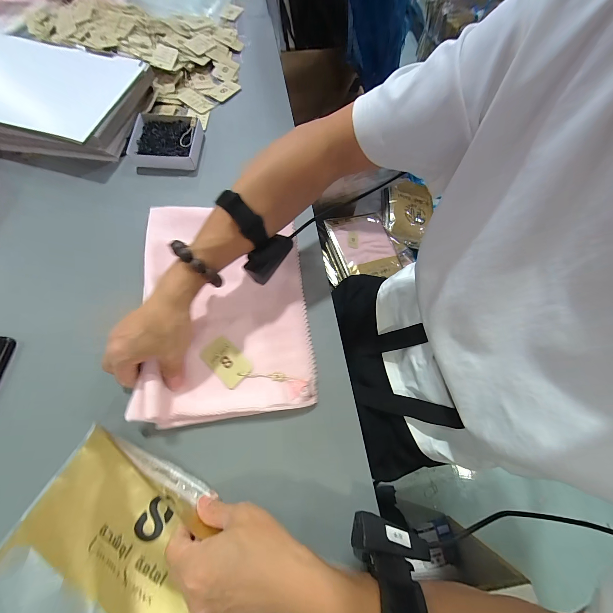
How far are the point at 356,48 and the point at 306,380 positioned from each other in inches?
44.51

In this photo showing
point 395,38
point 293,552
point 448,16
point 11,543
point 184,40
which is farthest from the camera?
point 448,16

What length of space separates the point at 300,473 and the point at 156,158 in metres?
0.53

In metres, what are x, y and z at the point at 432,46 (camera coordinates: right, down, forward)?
(0.701, -1.449, 1.442)

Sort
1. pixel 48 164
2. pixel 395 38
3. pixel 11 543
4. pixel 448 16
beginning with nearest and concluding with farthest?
pixel 11 543, pixel 48 164, pixel 395 38, pixel 448 16

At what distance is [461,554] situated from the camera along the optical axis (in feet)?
2.56

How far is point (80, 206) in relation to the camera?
41.6 cm

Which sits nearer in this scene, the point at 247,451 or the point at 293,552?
the point at 293,552

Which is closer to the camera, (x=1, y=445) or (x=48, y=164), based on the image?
(x=1, y=445)

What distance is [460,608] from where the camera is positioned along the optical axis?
0.671ft

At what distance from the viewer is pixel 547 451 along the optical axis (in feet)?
0.76

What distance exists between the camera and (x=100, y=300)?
0.38m

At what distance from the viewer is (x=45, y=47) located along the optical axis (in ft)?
1.55

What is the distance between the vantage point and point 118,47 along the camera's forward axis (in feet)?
1.55

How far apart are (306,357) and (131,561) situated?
278 millimetres

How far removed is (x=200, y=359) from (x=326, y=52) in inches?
44.19

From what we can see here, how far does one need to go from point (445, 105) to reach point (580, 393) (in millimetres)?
264

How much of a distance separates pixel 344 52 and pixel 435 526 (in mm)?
1630

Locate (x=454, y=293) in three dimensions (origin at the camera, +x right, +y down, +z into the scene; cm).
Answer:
(16.8, -1.5, 29.4)

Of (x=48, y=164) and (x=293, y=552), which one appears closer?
(x=293, y=552)

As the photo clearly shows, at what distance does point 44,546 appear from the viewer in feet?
0.88

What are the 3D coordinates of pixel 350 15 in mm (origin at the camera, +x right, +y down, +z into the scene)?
(150, -990, 878)

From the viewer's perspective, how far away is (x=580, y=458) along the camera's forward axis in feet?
0.68
